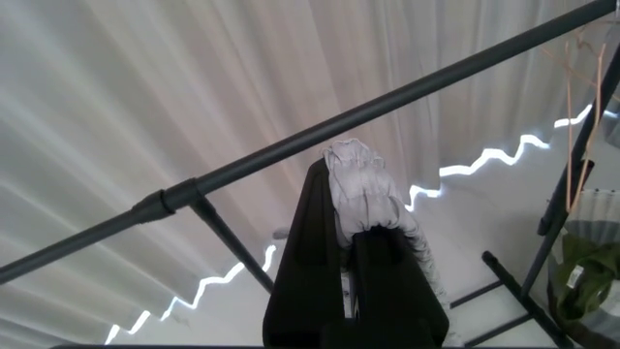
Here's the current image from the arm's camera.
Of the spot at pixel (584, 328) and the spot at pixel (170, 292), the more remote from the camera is the spot at pixel (170, 292).
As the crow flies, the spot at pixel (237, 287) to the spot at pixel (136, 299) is 47 centimetres.
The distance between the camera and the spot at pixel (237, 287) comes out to 158 centimetres.
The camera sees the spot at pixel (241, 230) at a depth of 144 centimetres.
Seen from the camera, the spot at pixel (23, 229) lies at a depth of 105 centimetres.
